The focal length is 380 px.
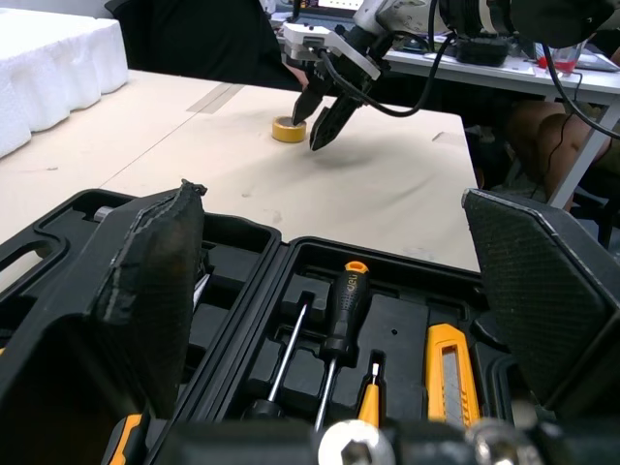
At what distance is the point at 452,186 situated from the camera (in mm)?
437

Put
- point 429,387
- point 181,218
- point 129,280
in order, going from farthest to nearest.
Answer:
point 429,387 > point 181,218 > point 129,280

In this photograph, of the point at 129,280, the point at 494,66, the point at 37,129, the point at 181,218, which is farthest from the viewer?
the point at 494,66

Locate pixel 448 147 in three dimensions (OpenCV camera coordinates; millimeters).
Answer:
(189, -116, 525)

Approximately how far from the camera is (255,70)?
2.935 ft

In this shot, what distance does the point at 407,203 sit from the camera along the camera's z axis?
0.400m

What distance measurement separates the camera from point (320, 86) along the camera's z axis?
1.421 feet

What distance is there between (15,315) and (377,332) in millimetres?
223

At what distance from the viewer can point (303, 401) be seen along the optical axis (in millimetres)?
202

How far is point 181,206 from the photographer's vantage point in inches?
3.17

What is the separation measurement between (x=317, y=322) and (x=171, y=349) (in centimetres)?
18.0

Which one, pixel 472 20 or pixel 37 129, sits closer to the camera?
pixel 472 20

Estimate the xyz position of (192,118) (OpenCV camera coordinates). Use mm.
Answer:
(-171, -163, 548)

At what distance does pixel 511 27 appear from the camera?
1.088 feet

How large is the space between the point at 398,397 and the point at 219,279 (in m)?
0.134

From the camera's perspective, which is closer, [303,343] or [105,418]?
[105,418]

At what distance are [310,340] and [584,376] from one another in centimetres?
18.9

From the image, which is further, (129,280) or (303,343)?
(303,343)

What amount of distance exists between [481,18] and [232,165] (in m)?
0.292

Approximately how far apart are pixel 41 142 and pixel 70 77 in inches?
4.31

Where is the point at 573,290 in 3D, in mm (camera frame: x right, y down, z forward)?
(42, 9, 61)

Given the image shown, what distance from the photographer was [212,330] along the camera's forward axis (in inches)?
8.81

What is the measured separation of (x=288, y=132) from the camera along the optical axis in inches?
19.31
